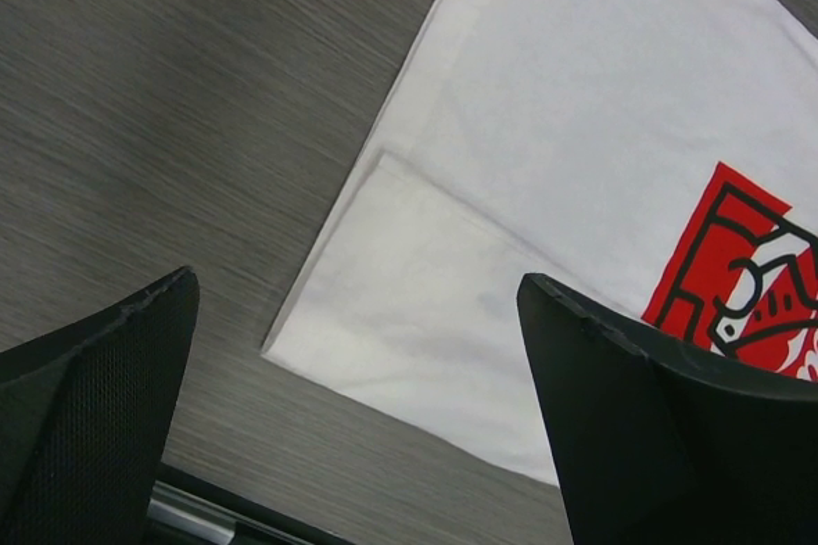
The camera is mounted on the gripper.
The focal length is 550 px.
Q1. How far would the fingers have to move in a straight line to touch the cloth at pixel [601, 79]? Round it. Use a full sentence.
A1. From the end effector fingertips to the cloth at pixel [601, 79] it is 0.27 m.

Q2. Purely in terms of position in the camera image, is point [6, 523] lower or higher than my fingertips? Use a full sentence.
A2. Point [6, 523] is lower in the camera image.

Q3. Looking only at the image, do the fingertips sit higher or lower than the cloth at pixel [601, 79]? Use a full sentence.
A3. The fingertips are lower in the image.

